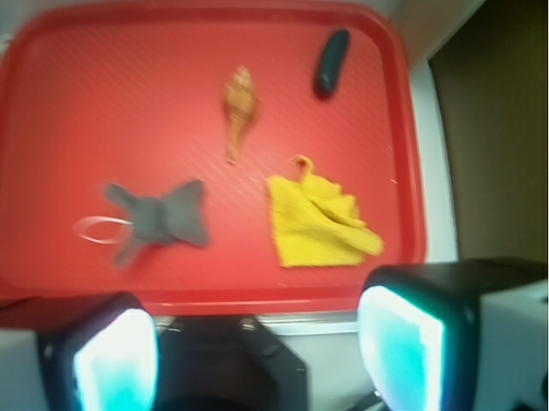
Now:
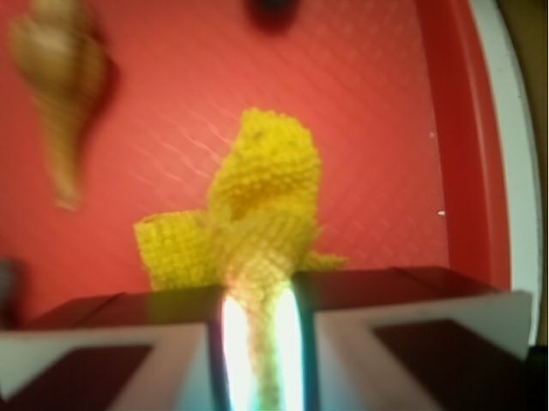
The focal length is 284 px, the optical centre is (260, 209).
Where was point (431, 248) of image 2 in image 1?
[382, 191]
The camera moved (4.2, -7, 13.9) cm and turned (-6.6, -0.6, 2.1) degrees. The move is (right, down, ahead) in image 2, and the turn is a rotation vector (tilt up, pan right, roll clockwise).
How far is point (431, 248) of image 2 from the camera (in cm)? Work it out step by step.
In image 1: (382, 191)
Lens distortion: small
Corrected for the turn = (382, 191) rotated by (6.6, 0.6, -2.1) degrees = (386, 153)
Disparity in y = 153 - 248 = -95 px
Pixels from centre = 153 - 209 = -56 px
Depth = (focal length · move down - pixels from centre · move ahead) / disparity = (284 · (-7) - (-56) · 13.9) / (-95) = (-1988 - (-778.4)) / (-95) = -1209.6 / (-95) = 12.7 cm
